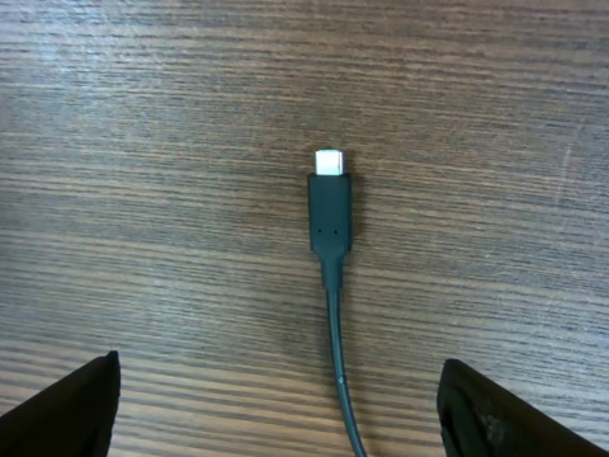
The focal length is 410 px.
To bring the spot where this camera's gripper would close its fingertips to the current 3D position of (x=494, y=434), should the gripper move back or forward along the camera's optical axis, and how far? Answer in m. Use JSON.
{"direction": "back", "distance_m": 0.021}

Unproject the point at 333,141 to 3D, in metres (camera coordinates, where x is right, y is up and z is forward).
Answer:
(0.008, 0.024, 0.116)

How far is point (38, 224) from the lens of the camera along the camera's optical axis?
0.133 meters

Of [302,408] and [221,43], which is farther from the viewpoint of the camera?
[302,408]

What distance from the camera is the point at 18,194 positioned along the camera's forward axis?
5.14 inches

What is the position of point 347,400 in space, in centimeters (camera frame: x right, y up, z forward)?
(1.4, -5.8, 13.9)

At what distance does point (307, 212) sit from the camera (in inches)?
4.87

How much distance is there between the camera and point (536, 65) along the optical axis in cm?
10.5

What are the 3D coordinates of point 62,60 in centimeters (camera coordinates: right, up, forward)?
(-7.0, 4.9, 11.4)

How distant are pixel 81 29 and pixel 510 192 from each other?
128 mm

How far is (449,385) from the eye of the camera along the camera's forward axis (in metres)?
0.091

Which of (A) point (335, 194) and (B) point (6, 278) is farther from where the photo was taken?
(B) point (6, 278)

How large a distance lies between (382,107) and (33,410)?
0.102 metres

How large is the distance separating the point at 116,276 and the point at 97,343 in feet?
0.102

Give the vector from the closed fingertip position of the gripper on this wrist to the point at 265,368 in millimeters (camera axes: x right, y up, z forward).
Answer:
(-8, -15, 50)

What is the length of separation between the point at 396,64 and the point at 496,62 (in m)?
0.025

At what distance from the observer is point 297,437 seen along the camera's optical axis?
154 mm

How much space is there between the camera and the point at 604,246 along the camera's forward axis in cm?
11.9

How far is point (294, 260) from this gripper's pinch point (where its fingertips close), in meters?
0.042

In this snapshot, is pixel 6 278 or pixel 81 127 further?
pixel 6 278

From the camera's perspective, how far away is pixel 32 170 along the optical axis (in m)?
0.127

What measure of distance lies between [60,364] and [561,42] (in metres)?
0.192

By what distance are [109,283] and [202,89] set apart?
7.4cm

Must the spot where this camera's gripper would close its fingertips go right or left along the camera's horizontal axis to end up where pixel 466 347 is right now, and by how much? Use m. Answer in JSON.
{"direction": "right", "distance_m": 0.057}

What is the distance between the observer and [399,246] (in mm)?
124
